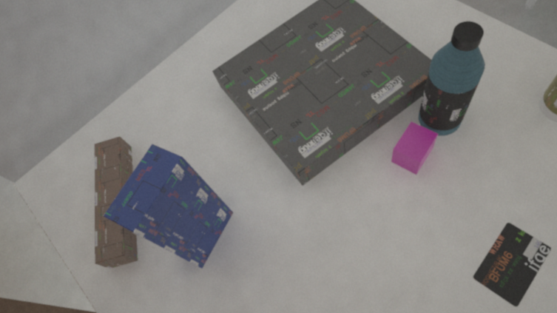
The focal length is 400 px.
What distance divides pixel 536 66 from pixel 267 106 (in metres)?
0.399

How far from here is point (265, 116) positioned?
569 millimetres

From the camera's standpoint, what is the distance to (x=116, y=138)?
0.611 m

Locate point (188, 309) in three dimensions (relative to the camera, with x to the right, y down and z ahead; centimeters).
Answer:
(-11.6, 19.7, 51.3)

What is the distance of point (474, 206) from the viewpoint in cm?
50.2

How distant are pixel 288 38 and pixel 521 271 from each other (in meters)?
0.453

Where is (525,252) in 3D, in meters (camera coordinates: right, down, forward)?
(0.295, 0.115, 0.466)

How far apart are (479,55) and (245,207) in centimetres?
35.1

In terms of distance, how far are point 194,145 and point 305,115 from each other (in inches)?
7.29

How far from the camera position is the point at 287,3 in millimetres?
722

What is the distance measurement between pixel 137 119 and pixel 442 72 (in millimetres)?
478

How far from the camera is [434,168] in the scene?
53.4 cm

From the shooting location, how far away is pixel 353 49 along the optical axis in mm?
593

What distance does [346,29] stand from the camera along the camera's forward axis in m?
0.613

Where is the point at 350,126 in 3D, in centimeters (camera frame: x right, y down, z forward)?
(9.8, -4.0, 53.6)

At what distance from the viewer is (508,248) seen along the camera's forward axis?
472 millimetres

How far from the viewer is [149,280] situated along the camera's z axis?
0.540m
